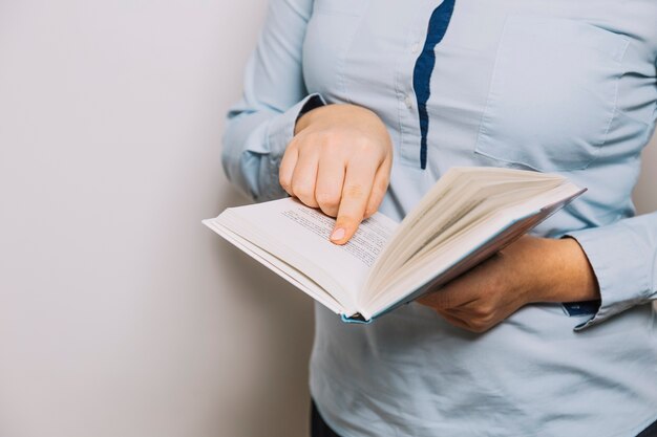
> Is the chest pocket seen at 551,93 more than 60 mm wide, edge to edge? Reply YES or NO.
YES
> distance camera the book page seen at 313,242
Reply in plain English.
The book page seen at 313,242 has a depth from the camera of 802 mm.
> Estimate how far the shirt cuff seen at 616,268 lies from the chest pocket seen at 551,93 in the physical scene. Reply in plain English.
Straight-line distance, the chest pocket seen at 551,93 to the shirt cuff seen at 616,268: 153 mm.
